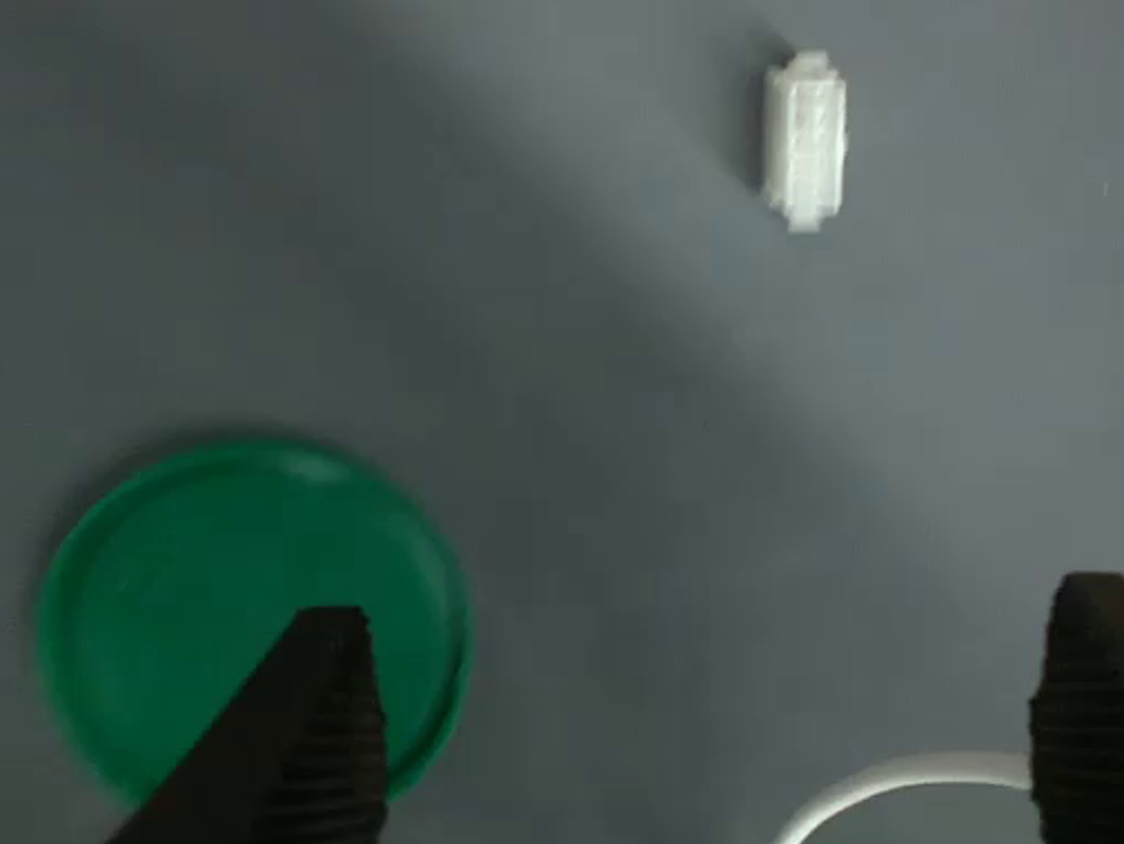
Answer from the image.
the terminal depth estimate:
24.1 cm
length (the terminal):
3.3 cm
